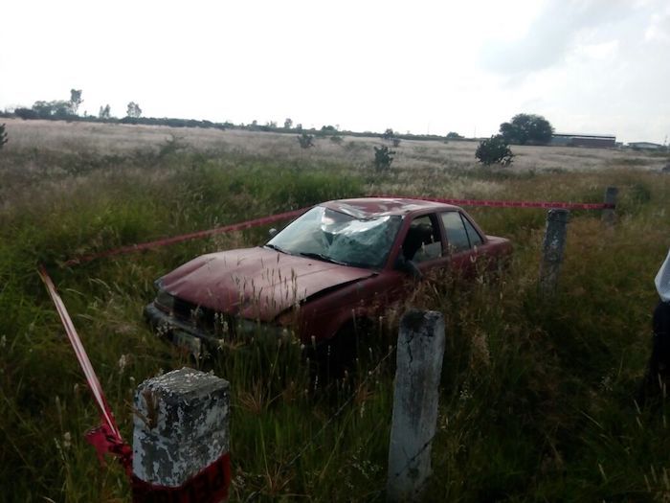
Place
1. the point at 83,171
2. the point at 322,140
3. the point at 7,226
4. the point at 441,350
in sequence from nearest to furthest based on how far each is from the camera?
the point at 441,350
the point at 7,226
the point at 83,171
the point at 322,140

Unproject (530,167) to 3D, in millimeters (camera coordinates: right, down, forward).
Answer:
(10885, -4684, 28828)

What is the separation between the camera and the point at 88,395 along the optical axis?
3.12 metres

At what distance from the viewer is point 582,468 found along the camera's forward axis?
2.54m

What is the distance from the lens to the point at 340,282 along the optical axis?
3.50 meters

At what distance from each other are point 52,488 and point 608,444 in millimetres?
2726

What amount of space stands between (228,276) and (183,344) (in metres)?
0.60

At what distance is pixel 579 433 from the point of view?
2912 millimetres

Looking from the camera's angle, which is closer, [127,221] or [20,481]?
[20,481]

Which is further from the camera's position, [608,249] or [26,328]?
[608,249]

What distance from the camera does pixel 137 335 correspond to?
11.6 ft

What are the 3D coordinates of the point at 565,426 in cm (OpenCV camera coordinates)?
(131, 100, 295)

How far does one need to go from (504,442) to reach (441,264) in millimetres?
1937

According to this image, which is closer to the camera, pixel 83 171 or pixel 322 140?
pixel 83 171

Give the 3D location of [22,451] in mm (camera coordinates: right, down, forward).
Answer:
(-1550, 992, 2570)

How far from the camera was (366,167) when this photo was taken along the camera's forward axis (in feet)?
72.2

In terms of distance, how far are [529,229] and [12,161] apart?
14248mm

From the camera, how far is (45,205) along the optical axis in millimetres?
6406

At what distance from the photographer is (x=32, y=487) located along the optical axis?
2.42 metres

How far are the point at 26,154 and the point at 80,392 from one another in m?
16.8

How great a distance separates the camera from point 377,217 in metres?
4.47

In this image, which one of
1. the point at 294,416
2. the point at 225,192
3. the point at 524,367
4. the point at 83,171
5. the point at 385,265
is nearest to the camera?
the point at 294,416

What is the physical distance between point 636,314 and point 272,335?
2.91 meters
